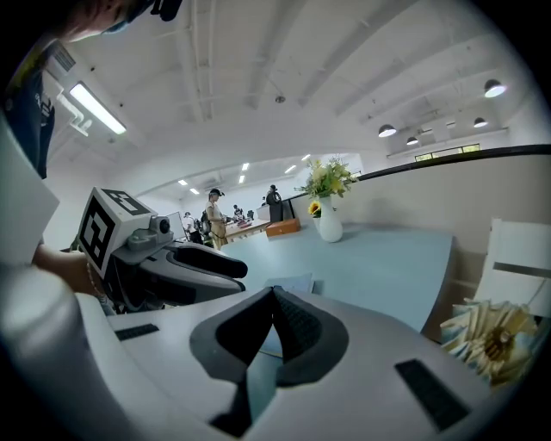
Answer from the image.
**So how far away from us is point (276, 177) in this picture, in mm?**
5312

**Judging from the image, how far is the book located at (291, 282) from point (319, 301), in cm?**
27.4

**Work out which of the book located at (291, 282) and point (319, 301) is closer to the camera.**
point (319, 301)

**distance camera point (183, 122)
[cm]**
217.7

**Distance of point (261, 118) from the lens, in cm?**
275.7

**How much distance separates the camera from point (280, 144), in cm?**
302.9

